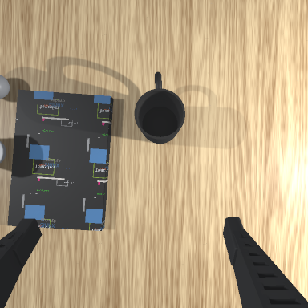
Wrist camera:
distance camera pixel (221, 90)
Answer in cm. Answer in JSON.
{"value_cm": 41.6}
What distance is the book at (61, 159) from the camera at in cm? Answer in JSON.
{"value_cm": 40.2}
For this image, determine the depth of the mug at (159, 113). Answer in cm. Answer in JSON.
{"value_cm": 41.5}
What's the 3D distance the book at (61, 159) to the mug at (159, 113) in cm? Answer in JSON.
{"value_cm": 18.5}
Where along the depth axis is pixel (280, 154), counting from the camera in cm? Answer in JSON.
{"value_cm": 41.1}
